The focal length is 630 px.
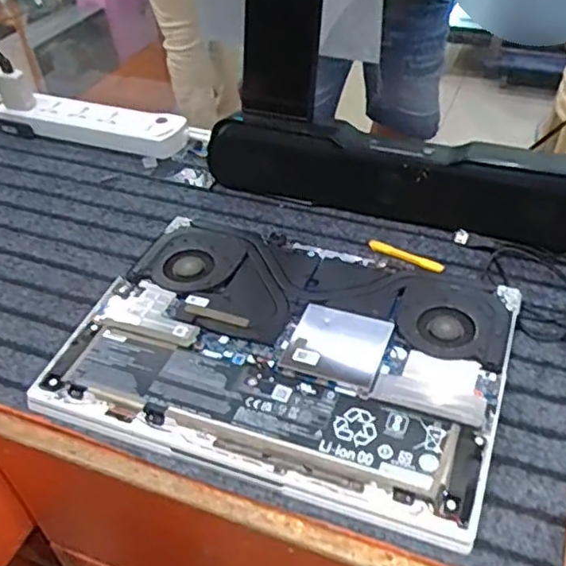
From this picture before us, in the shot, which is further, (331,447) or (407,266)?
(407,266)

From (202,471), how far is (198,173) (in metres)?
0.417

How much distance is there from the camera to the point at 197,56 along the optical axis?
2008 millimetres

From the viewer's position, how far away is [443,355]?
516 millimetres

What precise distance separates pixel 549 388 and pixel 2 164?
0.704 m

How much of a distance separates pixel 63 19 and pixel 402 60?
119.2 cm

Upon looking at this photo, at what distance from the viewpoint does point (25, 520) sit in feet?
2.118

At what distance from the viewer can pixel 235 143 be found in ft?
2.316

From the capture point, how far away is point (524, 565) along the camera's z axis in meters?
0.406

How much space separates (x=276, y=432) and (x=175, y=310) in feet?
0.532

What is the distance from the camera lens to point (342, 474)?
1.466ft

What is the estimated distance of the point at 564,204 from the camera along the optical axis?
0.662 meters

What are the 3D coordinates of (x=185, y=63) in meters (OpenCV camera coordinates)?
(-0.305, -0.687, 2.014)

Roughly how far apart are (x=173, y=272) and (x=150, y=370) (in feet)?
0.391

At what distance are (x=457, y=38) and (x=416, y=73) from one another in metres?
1.369

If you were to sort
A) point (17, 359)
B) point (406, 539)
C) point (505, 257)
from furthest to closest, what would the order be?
1. point (505, 257)
2. point (17, 359)
3. point (406, 539)

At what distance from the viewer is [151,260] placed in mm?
626

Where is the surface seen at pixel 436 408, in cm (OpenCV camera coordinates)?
(11.6, 9.5, 47.1)

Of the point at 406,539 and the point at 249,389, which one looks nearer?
the point at 406,539

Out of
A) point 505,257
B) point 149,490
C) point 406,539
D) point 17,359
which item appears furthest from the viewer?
point 505,257

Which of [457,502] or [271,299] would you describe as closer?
[457,502]

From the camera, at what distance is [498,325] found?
0.532 metres

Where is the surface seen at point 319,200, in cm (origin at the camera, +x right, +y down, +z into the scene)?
(4.1, -9.3, 71.7)
